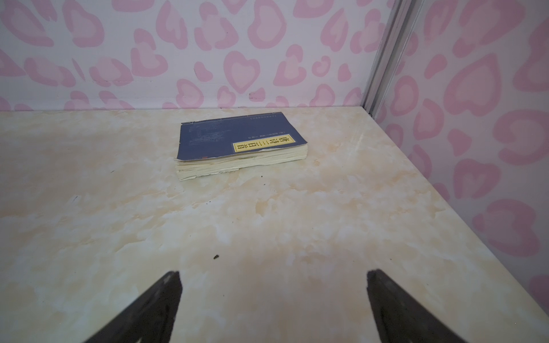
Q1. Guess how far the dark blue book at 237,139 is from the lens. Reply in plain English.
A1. 30.3 centimeters, roughly.

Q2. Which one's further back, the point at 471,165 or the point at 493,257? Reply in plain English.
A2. It's the point at 471,165.

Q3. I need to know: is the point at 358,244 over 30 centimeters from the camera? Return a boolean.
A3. False

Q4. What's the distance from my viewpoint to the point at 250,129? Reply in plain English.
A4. Estimated at 32.5 centimeters.

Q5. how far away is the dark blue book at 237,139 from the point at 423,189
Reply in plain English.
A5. Just about 27.4 centimeters.

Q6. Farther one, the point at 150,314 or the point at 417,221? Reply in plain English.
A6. the point at 417,221

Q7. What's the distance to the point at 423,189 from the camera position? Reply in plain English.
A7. The camera is 26.3 centimeters from the point at 423,189.

